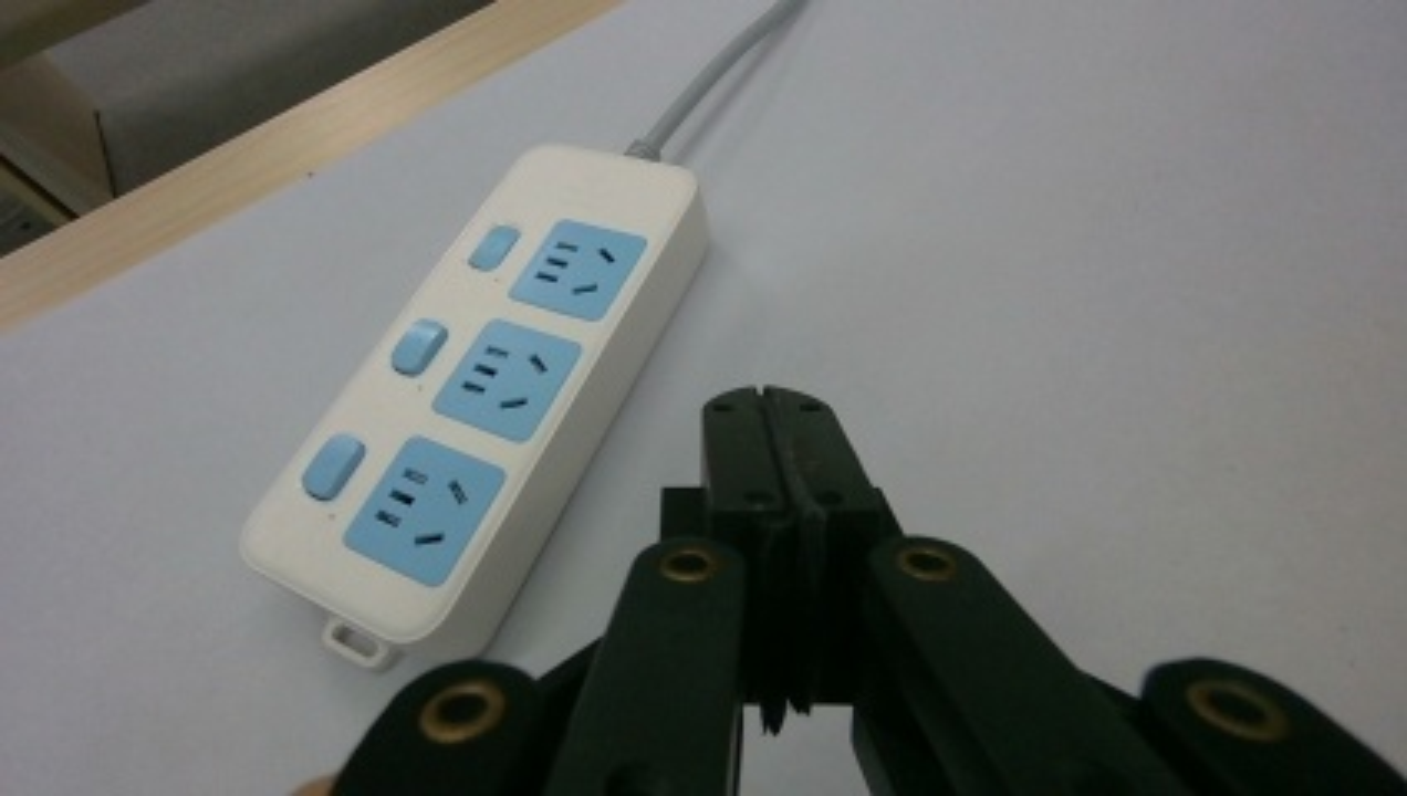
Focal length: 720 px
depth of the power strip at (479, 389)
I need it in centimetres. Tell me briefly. From where the picture was taken, the power strip at (479, 389) is about 20.6 centimetres away.
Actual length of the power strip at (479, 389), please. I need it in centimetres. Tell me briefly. Tip to tip, the power strip at (479, 389) measures about 17.5 centimetres.
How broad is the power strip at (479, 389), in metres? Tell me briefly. The width across the power strip at (479, 389) works out to 0.074 metres.
